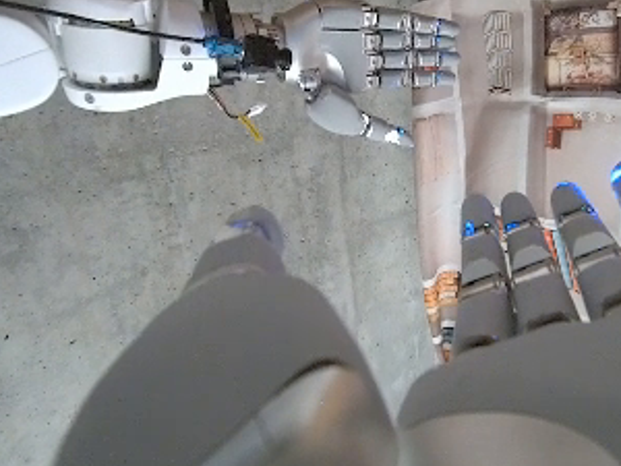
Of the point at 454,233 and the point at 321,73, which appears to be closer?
the point at 321,73

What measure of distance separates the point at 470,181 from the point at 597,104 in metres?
0.317

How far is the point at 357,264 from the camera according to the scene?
1155 millimetres

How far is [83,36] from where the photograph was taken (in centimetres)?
41.1

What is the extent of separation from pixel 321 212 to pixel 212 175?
10.00 inches

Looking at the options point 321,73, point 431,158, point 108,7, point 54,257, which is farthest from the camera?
point 431,158

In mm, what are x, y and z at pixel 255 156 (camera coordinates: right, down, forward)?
(-99, -142, 970)

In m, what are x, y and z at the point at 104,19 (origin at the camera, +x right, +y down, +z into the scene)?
(-0.157, -0.158, 0.413)

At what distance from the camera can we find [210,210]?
3.124 ft

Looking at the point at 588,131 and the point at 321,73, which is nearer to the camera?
the point at 321,73

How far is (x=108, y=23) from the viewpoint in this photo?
409 mm

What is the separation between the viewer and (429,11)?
874mm

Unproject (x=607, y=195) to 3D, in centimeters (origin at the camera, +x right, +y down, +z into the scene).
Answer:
(47.5, -5.3, 64.6)

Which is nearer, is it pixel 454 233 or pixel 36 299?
pixel 36 299

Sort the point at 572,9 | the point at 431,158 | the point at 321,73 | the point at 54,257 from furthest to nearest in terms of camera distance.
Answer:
1. the point at 431,158
2. the point at 54,257
3. the point at 572,9
4. the point at 321,73

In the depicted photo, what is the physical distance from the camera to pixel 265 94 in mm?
949

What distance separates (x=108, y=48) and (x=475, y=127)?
0.669 meters

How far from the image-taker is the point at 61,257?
0.852 metres

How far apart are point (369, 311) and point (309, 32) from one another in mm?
816

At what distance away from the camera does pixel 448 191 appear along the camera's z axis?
3.141 ft

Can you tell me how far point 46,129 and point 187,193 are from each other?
21.9 centimetres

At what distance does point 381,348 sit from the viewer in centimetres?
126.6

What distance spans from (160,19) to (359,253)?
795 millimetres
